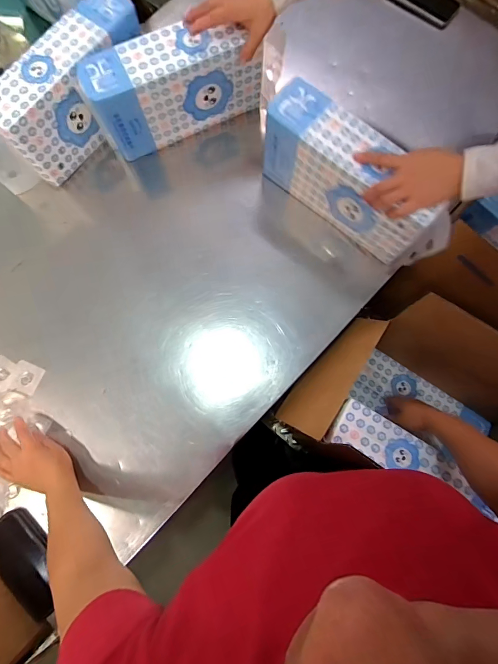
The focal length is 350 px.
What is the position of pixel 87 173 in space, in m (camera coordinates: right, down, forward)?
(-0.350, -0.345, 0.765)

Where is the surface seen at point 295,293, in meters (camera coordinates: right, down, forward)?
(0.092, -0.077, 0.696)

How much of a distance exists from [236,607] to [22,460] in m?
0.48

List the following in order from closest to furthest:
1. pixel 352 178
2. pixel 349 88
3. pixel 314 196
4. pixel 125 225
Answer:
pixel 352 178
pixel 314 196
pixel 349 88
pixel 125 225

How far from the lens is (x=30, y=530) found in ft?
1.94

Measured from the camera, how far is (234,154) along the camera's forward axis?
2.764 feet

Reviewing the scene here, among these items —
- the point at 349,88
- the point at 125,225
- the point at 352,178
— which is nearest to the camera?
the point at 352,178

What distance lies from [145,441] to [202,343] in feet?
0.68

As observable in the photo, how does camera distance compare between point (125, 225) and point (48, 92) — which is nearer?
point (48, 92)

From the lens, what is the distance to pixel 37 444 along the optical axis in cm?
58.1

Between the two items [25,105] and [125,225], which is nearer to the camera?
[25,105]

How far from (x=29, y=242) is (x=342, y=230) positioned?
76.2 cm

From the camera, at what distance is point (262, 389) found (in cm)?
64.4

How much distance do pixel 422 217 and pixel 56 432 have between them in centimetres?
71.5

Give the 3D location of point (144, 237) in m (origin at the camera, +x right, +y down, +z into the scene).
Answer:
(-0.281, -0.254, 0.944)

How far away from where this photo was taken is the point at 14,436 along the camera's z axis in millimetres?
595

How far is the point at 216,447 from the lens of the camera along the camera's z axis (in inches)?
24.85

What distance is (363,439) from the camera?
1.972ft

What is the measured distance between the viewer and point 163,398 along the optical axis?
0.66 m

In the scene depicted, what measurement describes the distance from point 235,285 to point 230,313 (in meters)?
0.06

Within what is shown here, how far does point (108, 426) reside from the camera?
646 millimetres

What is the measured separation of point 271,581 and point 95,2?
901mm

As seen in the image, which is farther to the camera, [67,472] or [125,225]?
[125,225]
